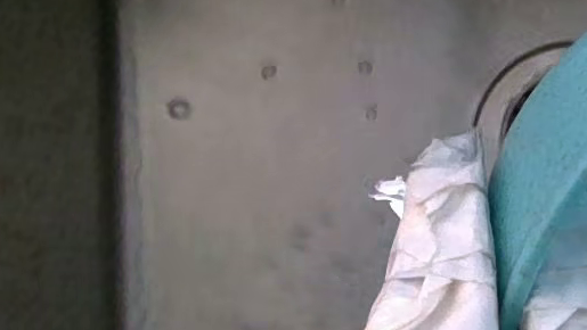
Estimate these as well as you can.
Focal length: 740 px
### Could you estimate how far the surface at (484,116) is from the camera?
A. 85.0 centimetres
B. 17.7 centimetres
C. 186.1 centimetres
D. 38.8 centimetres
D. 38.8 centimetres

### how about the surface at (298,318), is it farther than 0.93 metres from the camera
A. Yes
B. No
B. No

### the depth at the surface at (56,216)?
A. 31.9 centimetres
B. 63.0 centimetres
A. 31.9 centimetres

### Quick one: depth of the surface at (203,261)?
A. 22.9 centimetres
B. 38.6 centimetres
B. 38.6 centimetres

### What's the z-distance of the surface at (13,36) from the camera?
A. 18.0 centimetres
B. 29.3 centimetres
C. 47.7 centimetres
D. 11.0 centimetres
B. 29.3 centimetres

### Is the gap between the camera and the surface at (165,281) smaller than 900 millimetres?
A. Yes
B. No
A. Yes

